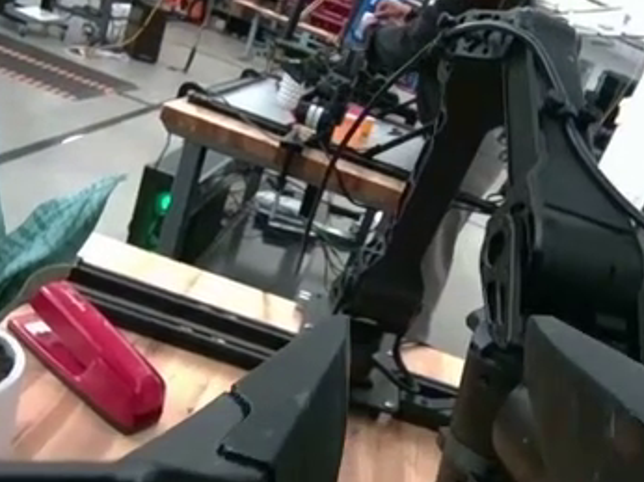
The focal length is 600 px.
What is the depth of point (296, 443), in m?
0.067
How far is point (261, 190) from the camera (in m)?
2.867
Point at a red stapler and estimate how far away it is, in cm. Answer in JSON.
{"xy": [64, 332], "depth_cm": 54.0}
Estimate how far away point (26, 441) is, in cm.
46.7
